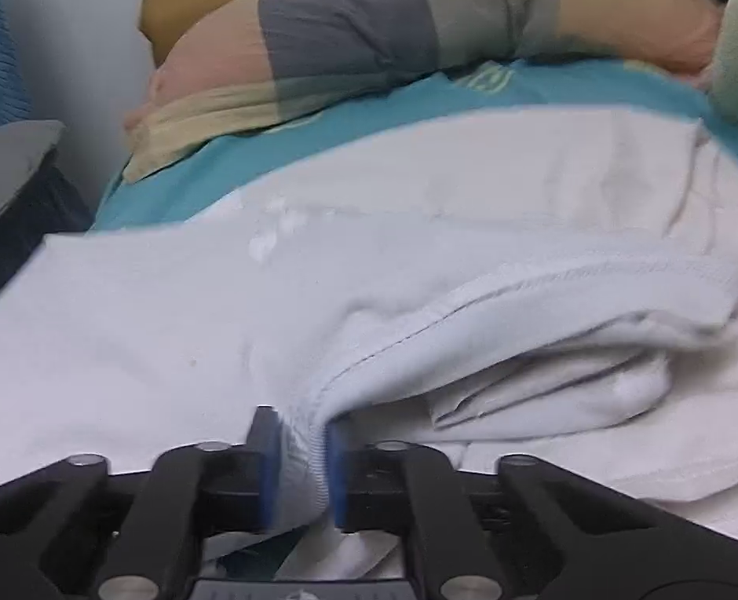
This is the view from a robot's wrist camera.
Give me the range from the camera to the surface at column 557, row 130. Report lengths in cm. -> Somewhere near 28.4 centimetres.
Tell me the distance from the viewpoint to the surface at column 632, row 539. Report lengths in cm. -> 7.0 centimetres.
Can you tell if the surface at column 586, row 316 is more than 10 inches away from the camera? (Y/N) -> N
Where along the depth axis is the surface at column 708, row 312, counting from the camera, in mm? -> The depth is 148 millimetres.
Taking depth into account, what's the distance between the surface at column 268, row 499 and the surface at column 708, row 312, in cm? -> It comes to 12.8 centimetres.
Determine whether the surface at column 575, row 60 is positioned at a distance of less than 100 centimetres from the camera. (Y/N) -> Y
